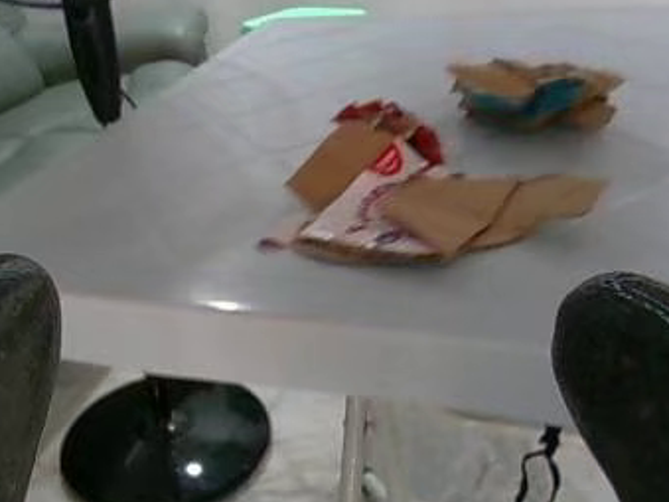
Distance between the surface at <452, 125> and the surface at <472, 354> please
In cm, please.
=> 31.6 cm
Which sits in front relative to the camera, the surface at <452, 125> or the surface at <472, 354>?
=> the surface at <472, 354>
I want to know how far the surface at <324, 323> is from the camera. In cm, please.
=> 38.1 cm
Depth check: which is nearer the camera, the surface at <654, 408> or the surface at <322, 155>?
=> the surface at <654, 408>
